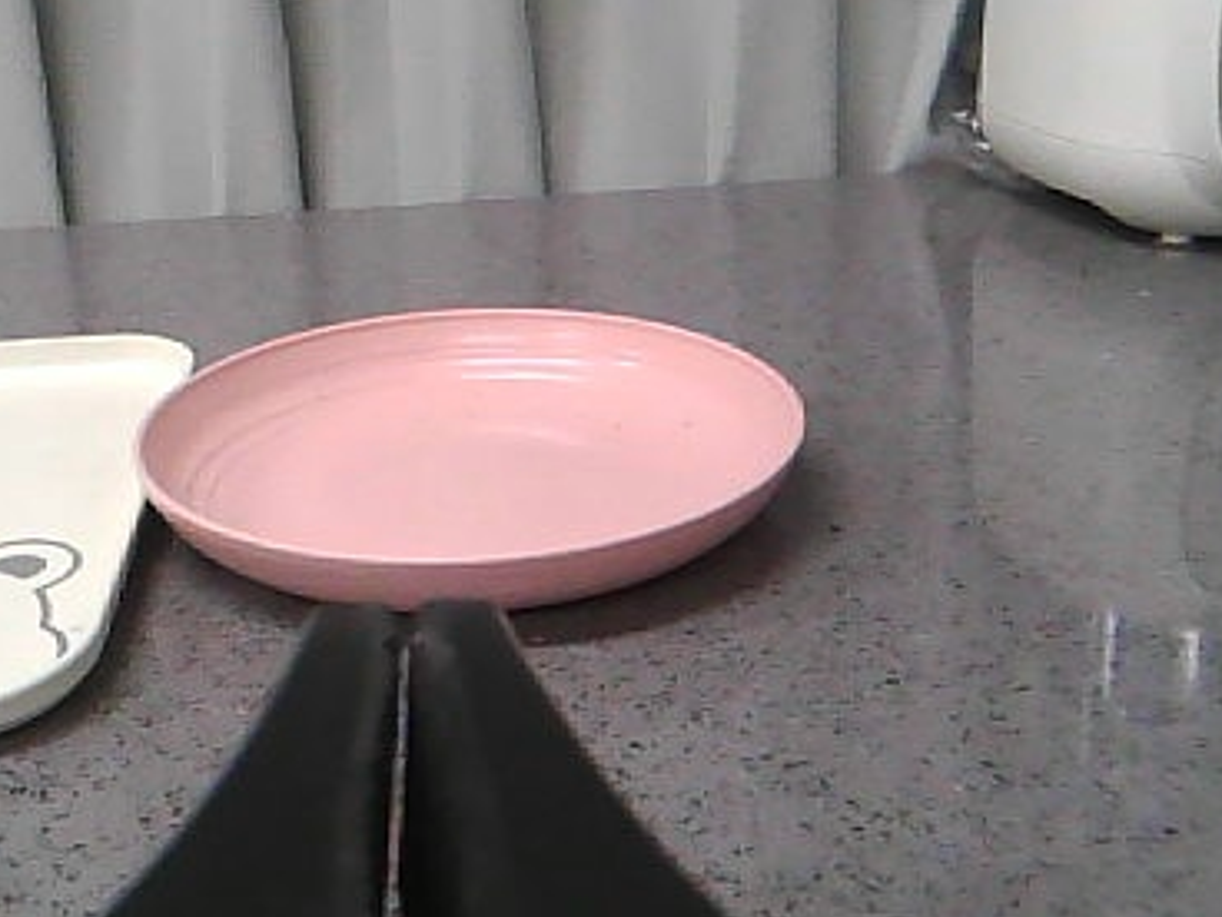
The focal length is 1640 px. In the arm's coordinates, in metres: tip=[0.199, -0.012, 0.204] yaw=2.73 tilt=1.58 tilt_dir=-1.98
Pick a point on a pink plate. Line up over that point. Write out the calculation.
Pink plate: at (509, 456)
Going straight down, the gripper lands: below the image
Error right in the image ≈ 0.029 m
Error up in the image ≈ 0.358 m
Image right, in the arm's axes = (cos(yaw), sin(yaw)) = (cos(2.73), sin(2.73)) = (-0.916, 0.400)
Image up, in the arm's axes = (-sin(yaw), cos(yaw)) = (-0.400, -0.916)
Move = error right × image right + error up × image up = 0.029 × (-0.916, 0.400) + 0.358 × (-0.400, -0.916) = (-0.170, -0.316) m
New position = tip + move = (0.199, -0.012) + (-0.170, -0.316) = (0.029, -0.328) m
Length of the move = √((-0.170)² + (-0.316)²) = 0.359 m
Already lined up (within 0.02 m)? 0.359 ≥ 0.02, so no
